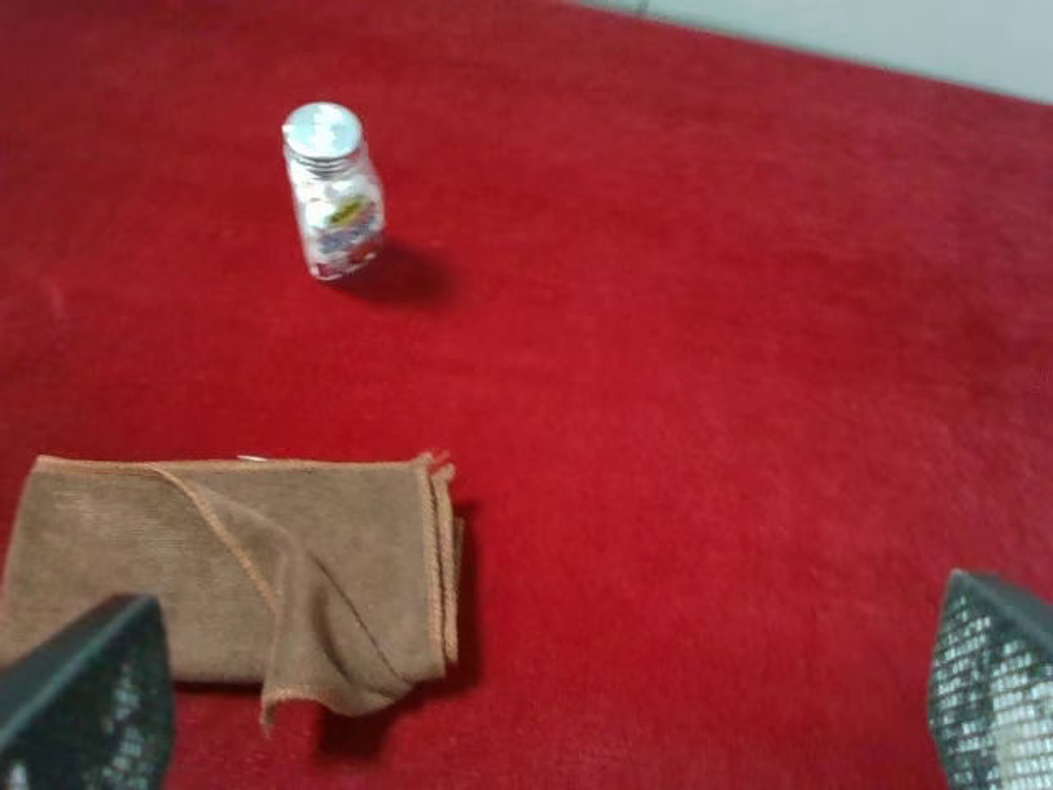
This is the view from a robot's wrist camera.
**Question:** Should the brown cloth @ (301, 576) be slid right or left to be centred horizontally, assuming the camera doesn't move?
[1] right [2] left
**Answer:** [1] right

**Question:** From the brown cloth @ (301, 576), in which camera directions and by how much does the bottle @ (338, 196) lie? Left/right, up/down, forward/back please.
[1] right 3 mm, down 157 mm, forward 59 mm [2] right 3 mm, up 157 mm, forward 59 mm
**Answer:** [2] right 3 mm, up 157 mm, forward 59 mm

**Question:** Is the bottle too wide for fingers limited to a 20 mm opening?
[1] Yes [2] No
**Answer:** [1] Yes

